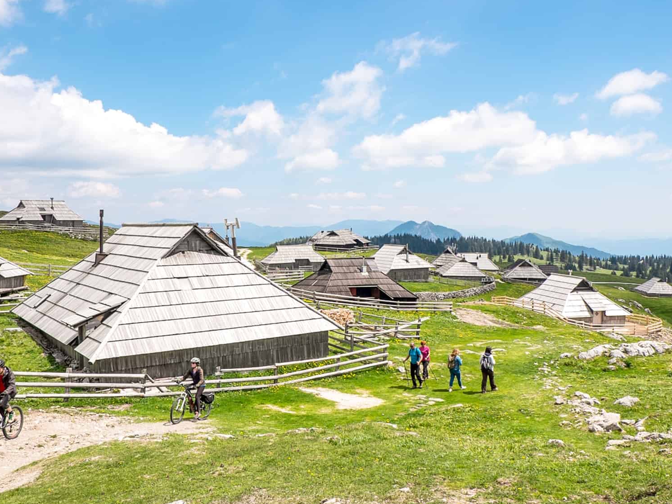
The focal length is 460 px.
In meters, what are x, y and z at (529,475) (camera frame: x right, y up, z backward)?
(4.39, -5.09, -10.83)

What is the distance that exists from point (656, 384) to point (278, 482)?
1646cm

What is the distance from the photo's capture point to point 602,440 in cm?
1358

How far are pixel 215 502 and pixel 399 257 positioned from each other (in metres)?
71.9

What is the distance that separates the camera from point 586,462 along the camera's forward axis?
11.4m

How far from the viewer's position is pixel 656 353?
25.7 m

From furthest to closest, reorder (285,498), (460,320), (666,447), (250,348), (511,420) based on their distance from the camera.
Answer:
(460,320)
(250,348)
(511,420)
(666,447)
(285,498)

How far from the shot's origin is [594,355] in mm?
25801

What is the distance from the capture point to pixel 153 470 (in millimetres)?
11824

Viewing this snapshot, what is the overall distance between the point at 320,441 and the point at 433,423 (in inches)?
180

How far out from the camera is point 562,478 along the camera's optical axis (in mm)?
10640

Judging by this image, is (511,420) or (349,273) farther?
(349,273)

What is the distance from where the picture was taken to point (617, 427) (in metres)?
14.3

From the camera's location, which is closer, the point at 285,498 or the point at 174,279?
the point at 285,498

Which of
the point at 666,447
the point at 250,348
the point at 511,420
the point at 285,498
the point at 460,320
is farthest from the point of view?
the point at 460,320

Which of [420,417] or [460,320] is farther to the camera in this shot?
[460,320]

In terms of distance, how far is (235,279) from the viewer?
26.5 meters

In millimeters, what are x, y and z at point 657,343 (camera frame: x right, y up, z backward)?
(17911, -5109, -26747)

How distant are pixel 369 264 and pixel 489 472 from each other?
139ft

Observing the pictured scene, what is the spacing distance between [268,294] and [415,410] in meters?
11.4

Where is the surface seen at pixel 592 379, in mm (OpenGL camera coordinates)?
(11796, -5866, -22018)

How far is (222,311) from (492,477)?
16804 mm

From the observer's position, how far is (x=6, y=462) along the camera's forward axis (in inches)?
501
